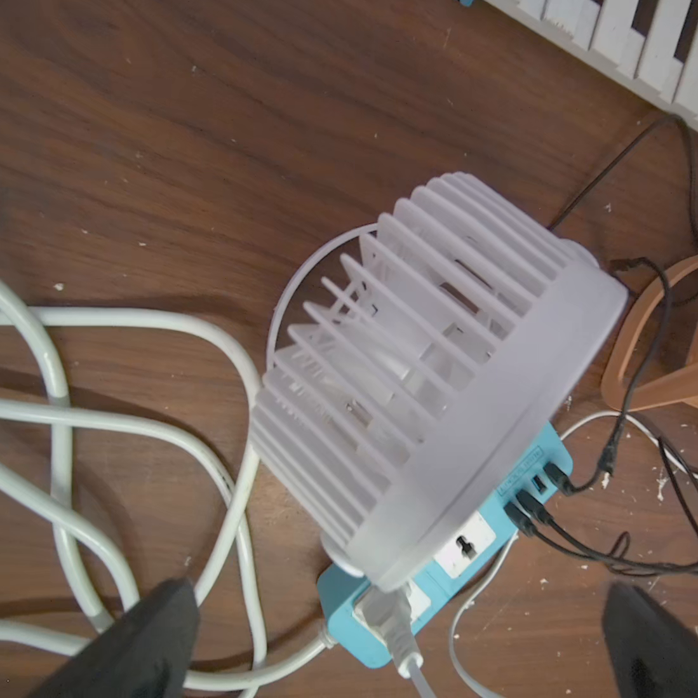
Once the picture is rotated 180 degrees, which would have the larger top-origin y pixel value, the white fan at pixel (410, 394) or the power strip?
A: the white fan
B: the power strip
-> A
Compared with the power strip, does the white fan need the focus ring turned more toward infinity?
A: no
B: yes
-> A
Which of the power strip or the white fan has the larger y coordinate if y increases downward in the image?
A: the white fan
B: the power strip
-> B
